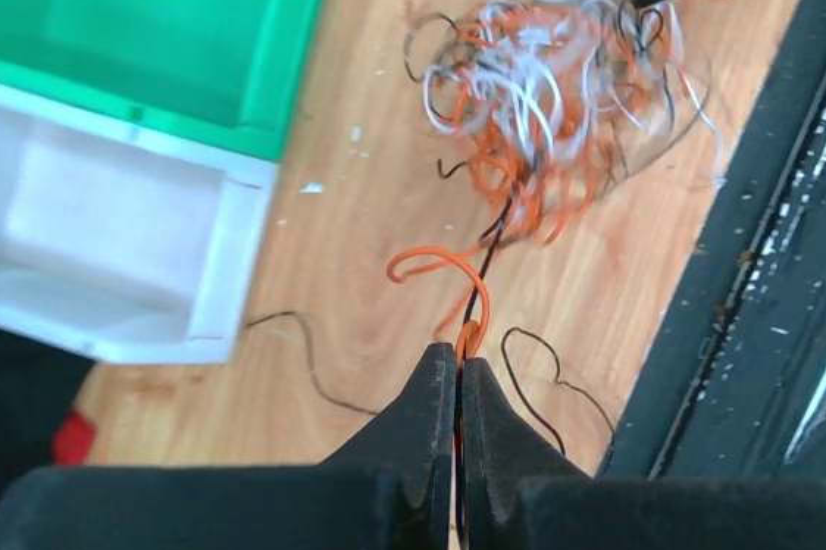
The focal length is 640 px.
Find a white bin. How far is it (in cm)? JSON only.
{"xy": [68, 225], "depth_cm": 39.7}
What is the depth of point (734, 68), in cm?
36.2
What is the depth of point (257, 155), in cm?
34.3
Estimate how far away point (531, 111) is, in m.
0.346
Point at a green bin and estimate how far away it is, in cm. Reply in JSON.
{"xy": [137, 19], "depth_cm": 37.8}
